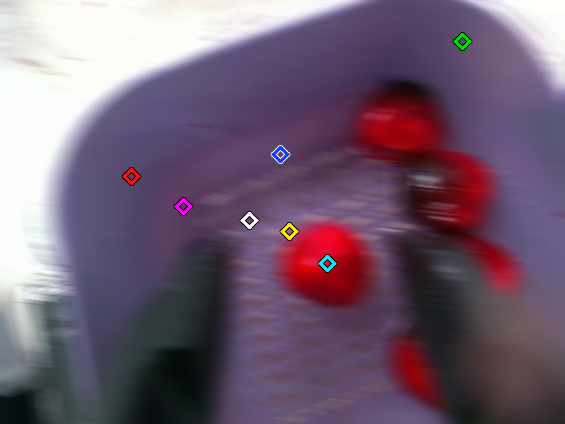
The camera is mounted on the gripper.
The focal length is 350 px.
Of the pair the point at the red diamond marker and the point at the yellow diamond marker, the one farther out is the point at the yellow diamond marker.
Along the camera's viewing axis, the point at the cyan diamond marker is 11.2 centimetres out.
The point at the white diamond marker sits 15.2 centimetres from the camera.
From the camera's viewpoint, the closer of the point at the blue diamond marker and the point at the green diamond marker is the point at the green diamond marker.
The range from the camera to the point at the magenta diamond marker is 15.2 centimetres.
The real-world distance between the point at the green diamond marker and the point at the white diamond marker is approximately 10.1 centimetres.
